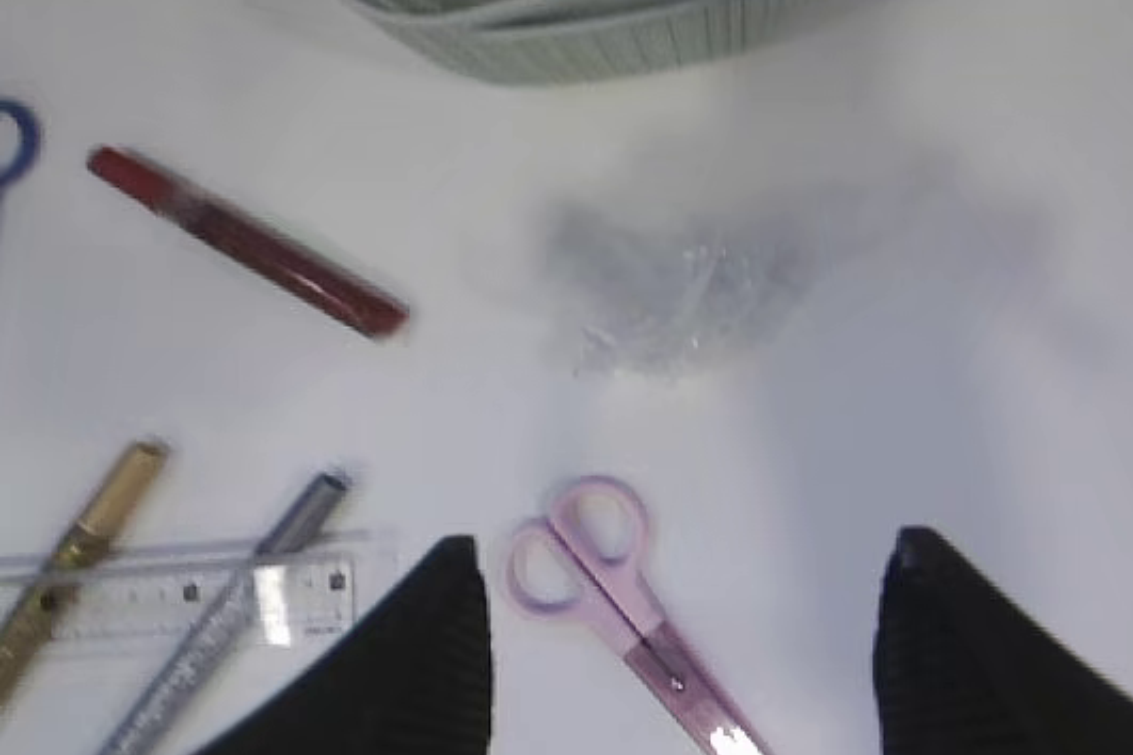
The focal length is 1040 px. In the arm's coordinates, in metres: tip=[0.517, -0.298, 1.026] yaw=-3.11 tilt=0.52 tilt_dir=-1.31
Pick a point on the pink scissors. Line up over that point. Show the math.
Pink scissors: pixel (643, 640)
Spot straight below the gripper: (753, 473)
Offset right in the image ≈ -0.036 m
Offset up in the image ≈ -0.054 m
Image right, in the arm's axes = (cos(yaw), sin(yaw)) = (cos(-3.11), sin(-3.11)) = (-1.000, -0.032)
Image up, in the arm's axes = (-sin(yaw), cos(yaw)) = (0.032, -1.000)
Move = offset right * image right + offset up * image up = -0.036 * (-1.000, -0.032) + (-0.054) * (0.032, -1.000) = (0.034, 0.055) m
New position = tip + move = (0.517, -0.298) + (0.034, 0.055) = (0.551, -0.243) m
Length of the move = sqrt(0.034^2 + 0.055^2) = 0.065 m
Lined up before moving (within 0.02 m)? 0.065 >= 0.02, so no
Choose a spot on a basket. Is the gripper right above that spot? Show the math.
Basket: pixel (566, 30)
Spot straight below the gripper: (753, 473)
Offset right in the image ≈ -0.047 m
Offset up in the image ≈ 0.126 m
Image right, in the arm's axes = (cos(yaw), sin(yaw)) = (cos(-3.11), sin(-3.11)) = (-1.000, -0.032)
Image up, in the arm's axes = (-sin(yaw), cos(yaw)) = (0.032, -1.000)
Move = offset right * image right + offset up * image up = -0.047 * (-1.000, -0.032) + 0.126 * (0.032, -1.000) = (0.051, -0.124) m
New position = tip + move = (0.517, -0.298) + (0.051, -0.124) = (0.568, -0.422) m
Length of the move = sqrt(0.051^2 + (-0.124)^2) = 0.134 m
Lined up (within 0.02 m)? 0.134 >= 0.02, so no
